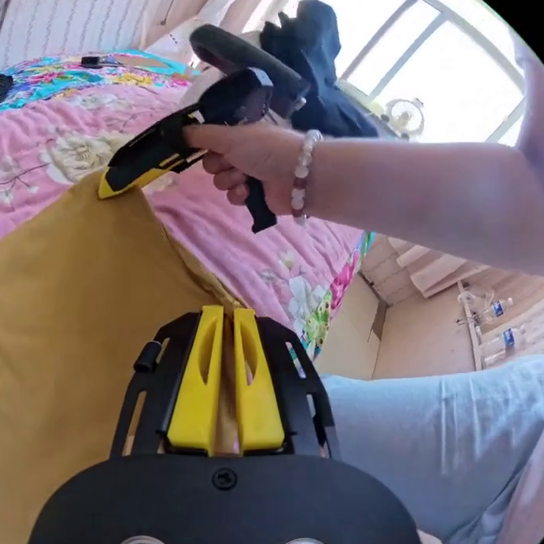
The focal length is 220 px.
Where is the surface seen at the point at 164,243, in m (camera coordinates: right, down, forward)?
(-0.126, -0.037, 0.243)

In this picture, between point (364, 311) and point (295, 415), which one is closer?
point (295, 415)

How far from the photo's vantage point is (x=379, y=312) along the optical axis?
1.830 metres

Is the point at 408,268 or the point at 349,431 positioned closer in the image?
the point at 349,431

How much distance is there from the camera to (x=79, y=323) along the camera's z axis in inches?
6.21

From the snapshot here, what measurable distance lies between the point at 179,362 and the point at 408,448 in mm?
262

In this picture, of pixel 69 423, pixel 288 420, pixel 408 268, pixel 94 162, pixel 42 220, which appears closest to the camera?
pixel 288 420

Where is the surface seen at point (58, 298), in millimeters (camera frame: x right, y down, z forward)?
(-214, 19, 155)

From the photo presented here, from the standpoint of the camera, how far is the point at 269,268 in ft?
1.093

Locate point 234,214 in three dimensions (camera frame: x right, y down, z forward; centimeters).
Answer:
(-5.9, -9.6, 35.9)

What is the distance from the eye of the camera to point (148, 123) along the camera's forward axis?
1.334 ft

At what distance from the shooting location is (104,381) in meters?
0.142

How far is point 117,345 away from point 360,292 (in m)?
1.847

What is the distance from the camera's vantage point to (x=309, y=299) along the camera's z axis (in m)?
0.365

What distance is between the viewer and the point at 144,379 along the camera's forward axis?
6.5 cm

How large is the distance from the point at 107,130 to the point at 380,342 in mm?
1963

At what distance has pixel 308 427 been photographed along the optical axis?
59 millimetres

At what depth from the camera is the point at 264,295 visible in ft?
0.989

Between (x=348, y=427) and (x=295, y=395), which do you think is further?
(x=348, y=427)

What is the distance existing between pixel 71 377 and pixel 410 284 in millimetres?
2031

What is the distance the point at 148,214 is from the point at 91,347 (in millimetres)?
172

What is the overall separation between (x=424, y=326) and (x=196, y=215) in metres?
1.669

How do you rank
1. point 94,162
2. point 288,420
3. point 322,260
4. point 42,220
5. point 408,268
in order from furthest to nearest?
1. point 408,268
2. point 322,260
3. point 94,162
4. point 42,220
5. point 288,420
